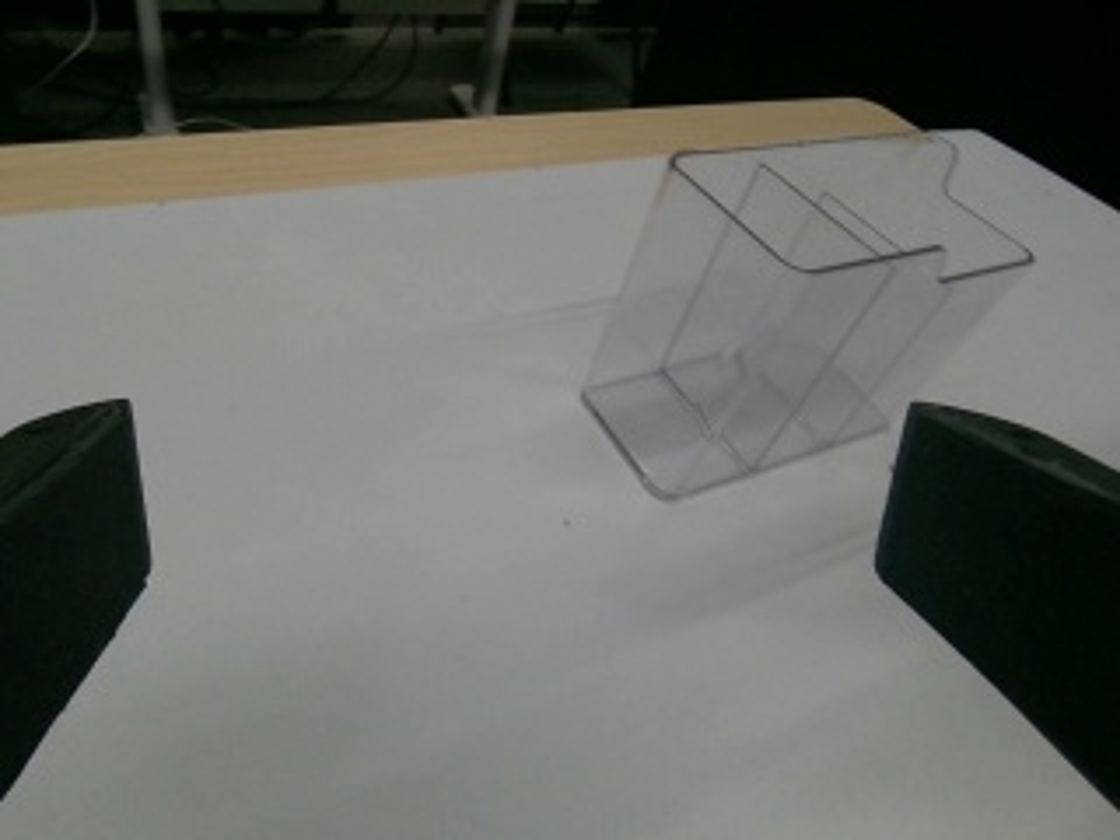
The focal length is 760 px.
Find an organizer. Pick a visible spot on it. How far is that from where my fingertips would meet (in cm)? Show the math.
Where the fingertips would meet: pixel (527, 470), depth ~ 11.4 cm
Organizer: pixel (820, 271), depth ~ 20.1 cm
Forward = object depth - fingertip depth = 20.1 - 11.4 = 8.7 cm
Right of the fingertips ~ 8.5 cm
Down from the fingertips ~ -4.7 cm
Straight-line distance = sqrt(forward**2 + right**2 + down**2) = sqrt(8.7**2 + 8.5**2 + (-4.7)**2) = 13.0 cm
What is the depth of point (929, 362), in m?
0.28
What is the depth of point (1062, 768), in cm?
22.6
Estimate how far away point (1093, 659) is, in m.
0.07
